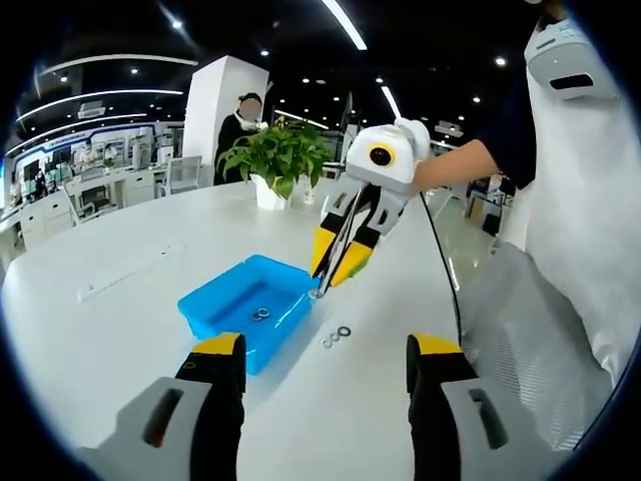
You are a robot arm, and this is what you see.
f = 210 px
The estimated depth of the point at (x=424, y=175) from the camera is 28 centimetres.
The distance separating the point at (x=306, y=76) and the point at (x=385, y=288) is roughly 446 centimetres.
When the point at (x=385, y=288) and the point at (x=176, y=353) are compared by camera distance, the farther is the point at (x=385, y=288).
